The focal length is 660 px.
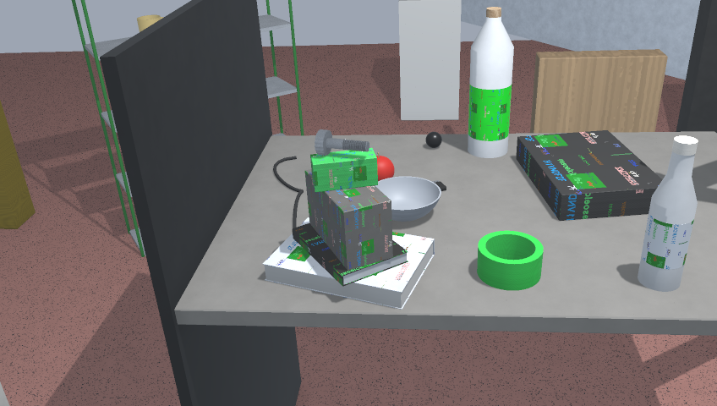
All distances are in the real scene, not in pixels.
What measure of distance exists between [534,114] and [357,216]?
2007 mm

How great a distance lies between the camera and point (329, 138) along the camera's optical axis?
3.254ft

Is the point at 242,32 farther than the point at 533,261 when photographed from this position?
Yes

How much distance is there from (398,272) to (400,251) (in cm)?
3.6

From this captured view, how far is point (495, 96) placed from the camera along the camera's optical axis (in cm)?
137.4

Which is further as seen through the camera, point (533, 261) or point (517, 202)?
point (517, 202)

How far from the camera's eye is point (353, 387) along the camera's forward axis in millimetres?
1970

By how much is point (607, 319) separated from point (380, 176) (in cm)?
53.4

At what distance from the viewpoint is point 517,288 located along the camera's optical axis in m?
1.002

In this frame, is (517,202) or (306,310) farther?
(517,202)

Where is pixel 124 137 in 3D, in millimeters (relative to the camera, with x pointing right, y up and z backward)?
(-306, 86, -864)

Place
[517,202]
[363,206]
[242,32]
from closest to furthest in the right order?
1. [363,206]
2. [517,202]
3. [242,32]

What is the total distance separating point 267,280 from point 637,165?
0.727 metres

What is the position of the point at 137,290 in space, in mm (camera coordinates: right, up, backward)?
(-831, -329, -2481)

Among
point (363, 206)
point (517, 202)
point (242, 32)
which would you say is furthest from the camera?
point (242, 32)

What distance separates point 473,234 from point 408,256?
168 millimetres

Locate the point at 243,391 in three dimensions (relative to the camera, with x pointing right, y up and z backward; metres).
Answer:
(-0.240, -0.394, -1.382)

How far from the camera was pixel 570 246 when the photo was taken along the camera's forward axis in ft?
3.630

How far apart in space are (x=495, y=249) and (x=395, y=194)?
0.270 meters

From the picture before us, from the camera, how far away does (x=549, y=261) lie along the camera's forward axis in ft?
3.507

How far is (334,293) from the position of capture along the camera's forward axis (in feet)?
3.334

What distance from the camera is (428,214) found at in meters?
1.229

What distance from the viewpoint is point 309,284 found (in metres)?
1.029
